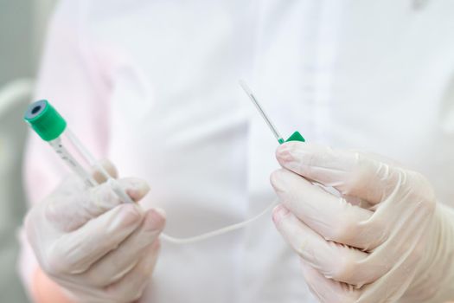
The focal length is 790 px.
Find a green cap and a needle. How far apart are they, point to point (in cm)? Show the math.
Green cap: at (45, 120), depth ≈ 45.7 cm
Needle: at (261, 111), depth ≈ 46.7 cm
Gap in the image plane ≈ 12.6 cm
Depth gap = 46.7 - 45.7 = 1.0 cm
Straight-line distance = √(gap in the image plane² + depth gap²) = √(12.6² + 1.0²) = 12.6 cm
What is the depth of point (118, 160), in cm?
58.3
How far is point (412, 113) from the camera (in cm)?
52.7
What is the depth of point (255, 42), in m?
0.556
